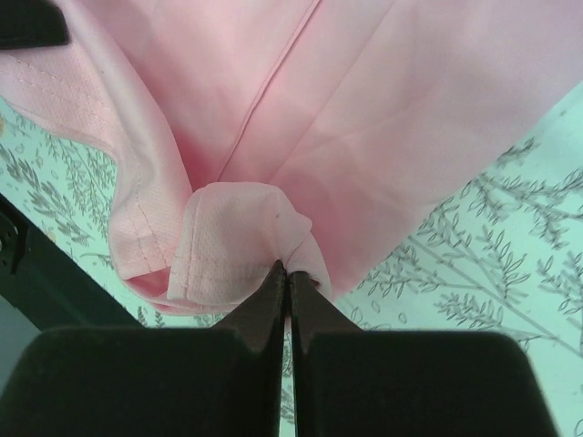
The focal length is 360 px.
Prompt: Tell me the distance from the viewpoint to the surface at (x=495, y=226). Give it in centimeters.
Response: 16.4cm

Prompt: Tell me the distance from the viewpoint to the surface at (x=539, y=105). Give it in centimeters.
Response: 13.6cm

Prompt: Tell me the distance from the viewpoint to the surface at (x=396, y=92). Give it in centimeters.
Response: 15.3cm

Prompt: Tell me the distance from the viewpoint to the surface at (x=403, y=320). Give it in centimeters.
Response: 19.8cm

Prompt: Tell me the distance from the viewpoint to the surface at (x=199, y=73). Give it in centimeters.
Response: 18.9cm

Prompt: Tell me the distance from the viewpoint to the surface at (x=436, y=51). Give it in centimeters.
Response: 14.1cm

